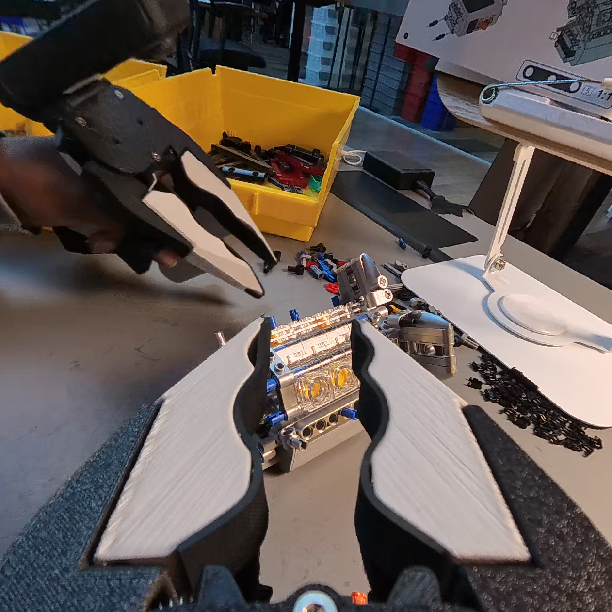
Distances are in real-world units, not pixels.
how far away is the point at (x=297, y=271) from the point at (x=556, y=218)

99.4 inches

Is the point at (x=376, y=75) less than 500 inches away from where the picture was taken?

yes

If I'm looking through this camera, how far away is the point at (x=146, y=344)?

10.9 inches

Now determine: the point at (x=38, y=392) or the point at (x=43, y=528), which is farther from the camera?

the point at (x=38, y=392)

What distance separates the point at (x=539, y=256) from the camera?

20.3 inches

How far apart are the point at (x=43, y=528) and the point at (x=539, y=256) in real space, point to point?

22.8 inches

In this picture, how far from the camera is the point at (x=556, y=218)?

93.5 inches

